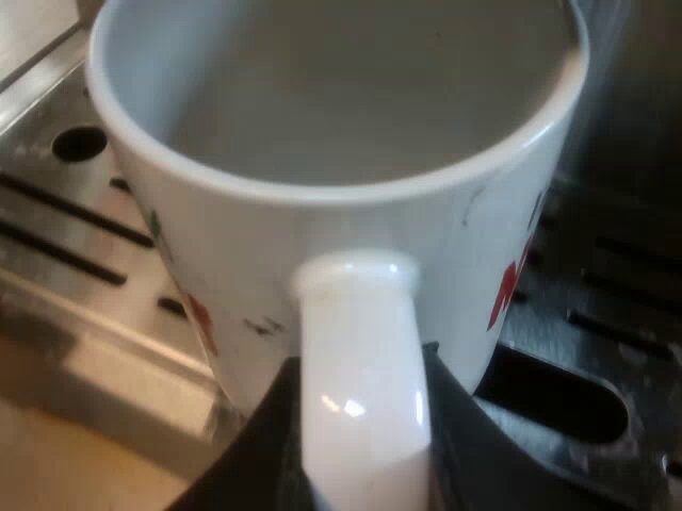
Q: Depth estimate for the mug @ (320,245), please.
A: 9.5 centimetres
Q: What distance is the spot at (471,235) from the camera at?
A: 10.4 centimetres
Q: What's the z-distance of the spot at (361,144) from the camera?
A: 17.2 centimetres
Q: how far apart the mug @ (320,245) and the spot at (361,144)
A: 8.2 centimetres
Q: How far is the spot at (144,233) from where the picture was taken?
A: 20.4 centimetres
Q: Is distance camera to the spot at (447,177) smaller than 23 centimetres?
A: yes
